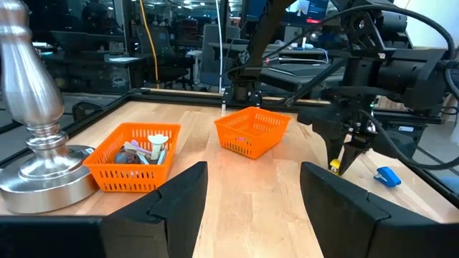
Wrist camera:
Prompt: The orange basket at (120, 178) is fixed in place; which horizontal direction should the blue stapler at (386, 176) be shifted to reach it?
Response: left

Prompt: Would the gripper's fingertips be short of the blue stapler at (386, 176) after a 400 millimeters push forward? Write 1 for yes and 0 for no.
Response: 0

